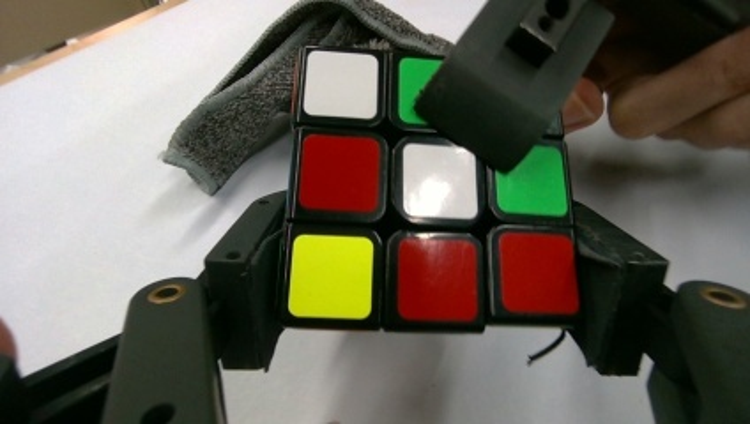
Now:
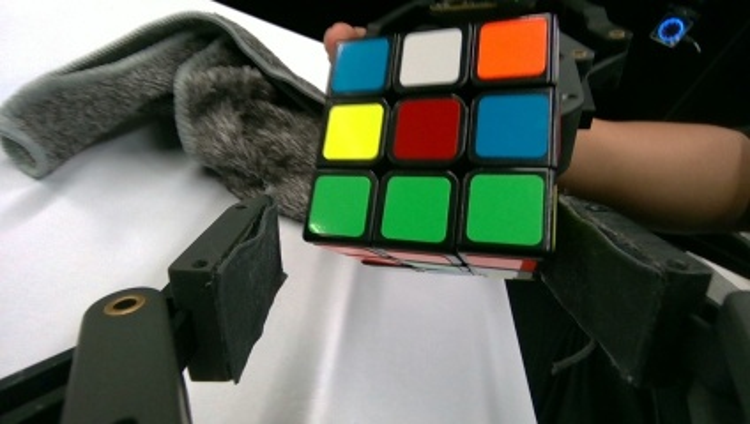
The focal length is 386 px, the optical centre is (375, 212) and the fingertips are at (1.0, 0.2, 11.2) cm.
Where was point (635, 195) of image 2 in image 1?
out of view
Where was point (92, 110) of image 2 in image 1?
[239, 124]
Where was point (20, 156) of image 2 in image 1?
[197, 177]
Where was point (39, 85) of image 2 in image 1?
[194, 113]
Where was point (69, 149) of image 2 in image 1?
[232, 163]
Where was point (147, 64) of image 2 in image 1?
[276, 67]
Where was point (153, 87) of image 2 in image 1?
[284, 89]
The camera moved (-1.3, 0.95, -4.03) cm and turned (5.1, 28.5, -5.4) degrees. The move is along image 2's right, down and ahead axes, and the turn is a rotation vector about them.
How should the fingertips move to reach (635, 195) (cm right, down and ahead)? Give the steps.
In image 1: out of view, so can't triangulate
Depth ≈ 29.4 cm
Right of the camera ≈ 20.1 cm
Down from the camera ≈ -1.3 cm
From the fingertips = (right, down, depth) − fingertips = (20.1, -1.3, 29.4) − (1.0, 0.2, 11.2) = (19.1, -1.5, 18.2) cm
Between the fingers? no
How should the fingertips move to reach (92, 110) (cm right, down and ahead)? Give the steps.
In image 1: (239, 124)
Lens distortion: small
Without the rotation = (239, 124) rotated by (-5.1, -28.5, 5.4) degrees = (-31, 105)
Parallax in x = -31 − 92 = -123 px
Pixels from centre = -31 − 375 = -406 px
Depth = (focal length × move right − pixels from centre × move ahead) ÷ parallax = (386 × (-1.3) − (-406) × (-4.03)) ÷ (-123) = (-501.8 − 1636.18) ÷ (-123) = -2137.98 ÷ (-123) = 17.4 cm
Right of the camera ≈ -12.9 cm
Down from the camera ≈ -4.7 cm
From the fingertips = (right, down, depth) − fingertips = (-12.9, -4.7, 17.4) − (1.0, 0.2, 11.2) = (-13.9, -4.9, 6.2) cm
Between the fingers? no
